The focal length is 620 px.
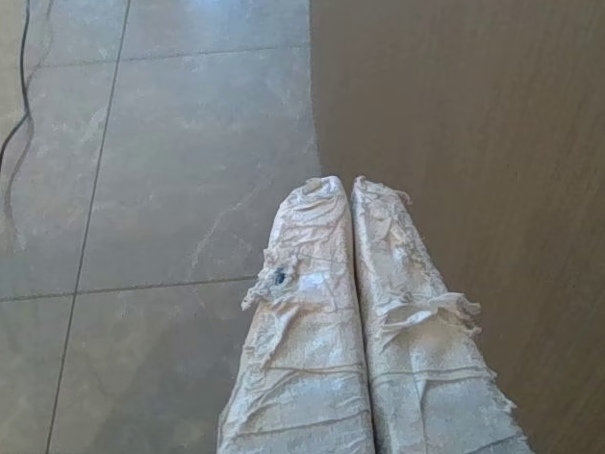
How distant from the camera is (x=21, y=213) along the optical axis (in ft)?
3.405

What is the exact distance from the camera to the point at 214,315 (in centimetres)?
89.5

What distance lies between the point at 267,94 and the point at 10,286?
0.594 meters

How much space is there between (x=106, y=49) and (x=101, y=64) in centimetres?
5.8

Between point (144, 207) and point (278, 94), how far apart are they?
368 millimetres

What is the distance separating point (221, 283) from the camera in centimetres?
93.1

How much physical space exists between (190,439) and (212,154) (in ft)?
1.730

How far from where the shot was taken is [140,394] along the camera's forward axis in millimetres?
815

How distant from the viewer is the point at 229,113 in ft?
3.912

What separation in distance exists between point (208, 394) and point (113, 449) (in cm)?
13.5

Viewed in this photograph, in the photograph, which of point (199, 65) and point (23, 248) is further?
point (199, 65)

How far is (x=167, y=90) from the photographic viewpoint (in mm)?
1244

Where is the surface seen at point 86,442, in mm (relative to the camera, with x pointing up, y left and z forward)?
(-274, 275, 775)

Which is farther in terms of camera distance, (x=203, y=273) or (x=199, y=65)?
(x=199, y=65)

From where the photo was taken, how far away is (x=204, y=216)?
1021 millimetres

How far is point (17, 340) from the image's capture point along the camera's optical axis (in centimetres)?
87.5

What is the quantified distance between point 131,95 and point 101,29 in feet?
0.894

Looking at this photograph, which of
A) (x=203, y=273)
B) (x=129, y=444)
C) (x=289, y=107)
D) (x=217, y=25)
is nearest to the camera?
(x=129, y=444)

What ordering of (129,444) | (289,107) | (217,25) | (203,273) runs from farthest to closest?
(217,25)
(289,107)
(203,273)
(129,444)

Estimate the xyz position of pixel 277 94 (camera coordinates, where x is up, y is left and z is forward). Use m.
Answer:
(0.261, 0.051, 1.229)

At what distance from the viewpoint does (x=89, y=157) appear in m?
1.124

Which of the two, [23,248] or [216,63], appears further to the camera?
[216,63]

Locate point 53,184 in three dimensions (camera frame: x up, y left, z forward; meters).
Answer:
(0.075, 0.439, 1.081)
